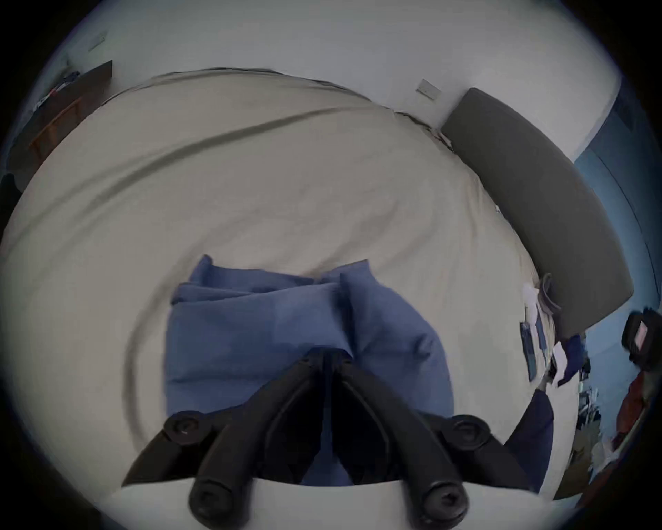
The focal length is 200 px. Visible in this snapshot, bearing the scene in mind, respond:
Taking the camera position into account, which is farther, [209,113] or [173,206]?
[209,113]

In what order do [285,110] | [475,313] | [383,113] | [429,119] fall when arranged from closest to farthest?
[475,313] → [285,110] → [383,113] → [429,119]

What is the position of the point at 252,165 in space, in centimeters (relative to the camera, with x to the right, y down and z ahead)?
(-10.6, -13.5, 22.8)

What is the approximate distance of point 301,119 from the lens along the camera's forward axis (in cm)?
35.7

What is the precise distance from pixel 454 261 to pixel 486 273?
124 mm

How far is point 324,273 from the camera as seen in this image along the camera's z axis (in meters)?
0.17

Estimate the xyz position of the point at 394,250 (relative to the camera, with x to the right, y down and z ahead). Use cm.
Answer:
(8.1, -2.0, 24.0)

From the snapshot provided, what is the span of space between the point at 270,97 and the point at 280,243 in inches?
20.59

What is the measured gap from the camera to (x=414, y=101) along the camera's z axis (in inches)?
35.31

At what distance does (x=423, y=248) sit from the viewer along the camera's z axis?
0.27 meters

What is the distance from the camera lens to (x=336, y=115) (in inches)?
17.70

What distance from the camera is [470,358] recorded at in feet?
0.68

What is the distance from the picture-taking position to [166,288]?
0.12 meters

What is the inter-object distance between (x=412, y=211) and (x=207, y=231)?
301 millimetres

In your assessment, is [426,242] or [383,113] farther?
[383,113]

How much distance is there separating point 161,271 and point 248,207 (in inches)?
4.30

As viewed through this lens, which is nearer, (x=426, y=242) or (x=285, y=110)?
(x=426, y=242)

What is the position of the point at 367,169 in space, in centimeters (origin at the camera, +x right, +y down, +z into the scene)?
(6.6, -17.3, 32.4)

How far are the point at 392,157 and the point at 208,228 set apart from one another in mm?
424

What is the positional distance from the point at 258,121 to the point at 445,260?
1.381 ft

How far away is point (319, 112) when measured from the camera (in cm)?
42.2

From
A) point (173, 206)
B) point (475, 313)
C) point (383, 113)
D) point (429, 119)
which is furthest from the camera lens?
point (429, 119)

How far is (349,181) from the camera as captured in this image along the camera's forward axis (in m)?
0.28
